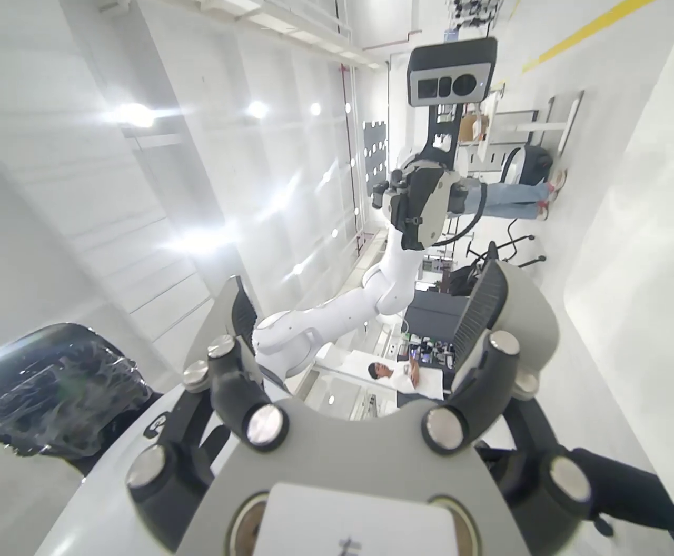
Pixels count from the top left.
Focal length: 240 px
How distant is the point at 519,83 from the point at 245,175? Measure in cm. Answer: 491.7 centimeters.
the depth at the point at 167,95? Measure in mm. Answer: 3640 millimeters.
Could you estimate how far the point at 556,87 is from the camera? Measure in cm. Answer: 240.0 centimeters.
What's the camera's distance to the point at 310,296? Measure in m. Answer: 6.517 meters.
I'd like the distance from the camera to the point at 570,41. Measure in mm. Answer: 2217 millimeters.
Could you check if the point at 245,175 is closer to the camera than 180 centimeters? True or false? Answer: False.
